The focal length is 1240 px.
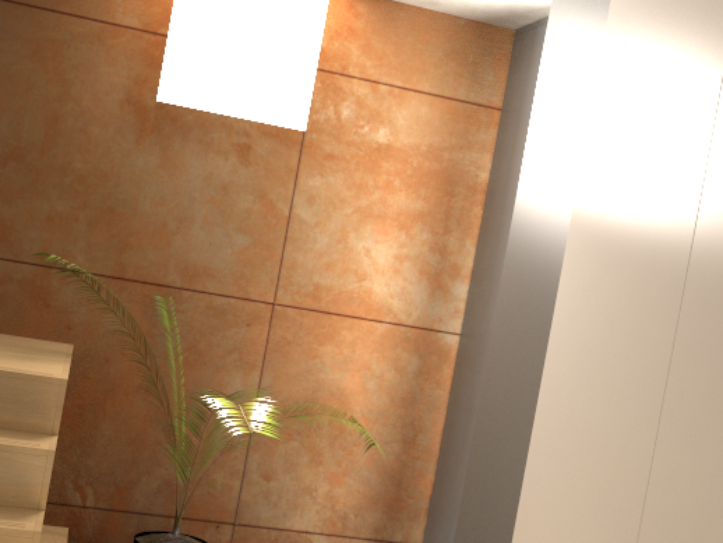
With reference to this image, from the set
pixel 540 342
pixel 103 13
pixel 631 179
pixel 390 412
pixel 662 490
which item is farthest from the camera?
pixel 390 412

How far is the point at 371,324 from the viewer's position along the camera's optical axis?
5.17m

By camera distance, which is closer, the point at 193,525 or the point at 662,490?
the point at 662,490

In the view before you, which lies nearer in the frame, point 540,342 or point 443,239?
point 540,342

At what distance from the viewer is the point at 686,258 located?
287 centimetres

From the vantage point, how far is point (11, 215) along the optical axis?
4.86 m

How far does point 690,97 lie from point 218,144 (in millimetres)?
2433

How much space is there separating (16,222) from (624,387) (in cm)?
272

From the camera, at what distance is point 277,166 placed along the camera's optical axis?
199 inches

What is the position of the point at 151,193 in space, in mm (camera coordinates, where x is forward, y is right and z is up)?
(4961, -825, 308)

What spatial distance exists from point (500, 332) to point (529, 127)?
2.43 ft

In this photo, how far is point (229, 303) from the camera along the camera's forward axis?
199 inches

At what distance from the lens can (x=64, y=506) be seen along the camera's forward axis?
496cm

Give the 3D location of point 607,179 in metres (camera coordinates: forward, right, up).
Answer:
(3.41, 0.69, 0.26)

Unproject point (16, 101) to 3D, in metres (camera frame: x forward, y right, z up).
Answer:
(4.84, -1.31, 0.65)

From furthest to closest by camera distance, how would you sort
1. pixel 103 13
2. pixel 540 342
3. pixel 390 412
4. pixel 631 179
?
pixel 390 412 → pixel 103 13 → pixel 540 342 → pixel 631 179

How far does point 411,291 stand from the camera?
5.20 meters

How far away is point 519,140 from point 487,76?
0.44 m

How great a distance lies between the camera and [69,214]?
4.91 m

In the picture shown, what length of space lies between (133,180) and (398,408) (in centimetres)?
143

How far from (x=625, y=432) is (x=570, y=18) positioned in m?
1.78

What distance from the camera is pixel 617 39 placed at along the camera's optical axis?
3.52m
